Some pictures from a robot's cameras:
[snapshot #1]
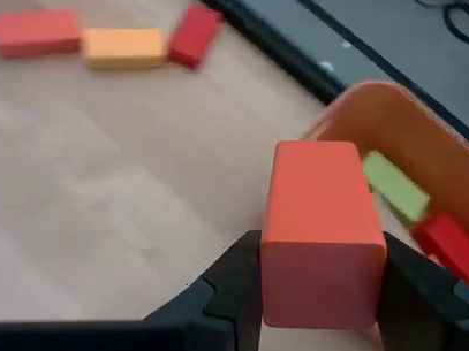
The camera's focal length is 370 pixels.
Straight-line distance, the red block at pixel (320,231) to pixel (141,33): 0.286 meters.
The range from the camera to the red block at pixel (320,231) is 0.087 meters.
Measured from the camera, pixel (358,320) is 0.092 meters away.
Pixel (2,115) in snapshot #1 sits 0.288 meters from the camera.
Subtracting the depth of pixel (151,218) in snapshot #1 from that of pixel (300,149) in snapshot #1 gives -0.144 meters.
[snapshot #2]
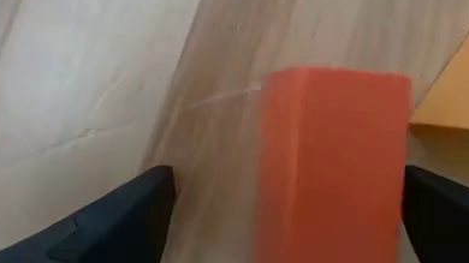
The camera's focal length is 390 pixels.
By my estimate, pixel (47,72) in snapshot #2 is 0.099 meters from the camera.
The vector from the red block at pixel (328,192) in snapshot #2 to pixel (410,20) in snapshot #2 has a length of 0.065 meters.
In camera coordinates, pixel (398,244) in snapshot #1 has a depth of 0.090 meters.
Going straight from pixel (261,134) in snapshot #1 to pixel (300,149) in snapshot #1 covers 0.193 meters.
